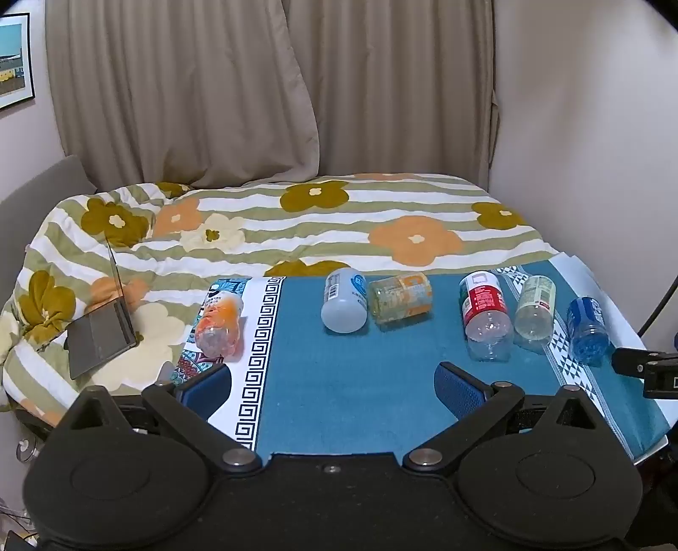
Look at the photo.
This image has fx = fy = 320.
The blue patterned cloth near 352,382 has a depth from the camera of 374mm.
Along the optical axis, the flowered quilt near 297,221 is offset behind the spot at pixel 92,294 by 287mm.
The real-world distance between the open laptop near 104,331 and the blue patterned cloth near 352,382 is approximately 712mm.
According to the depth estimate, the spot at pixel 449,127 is 1359mm from the camera.
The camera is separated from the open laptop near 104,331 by 689mm.
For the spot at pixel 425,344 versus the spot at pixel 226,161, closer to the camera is the spot at pixel 425,344.
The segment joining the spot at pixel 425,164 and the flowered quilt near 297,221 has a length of 836mm.
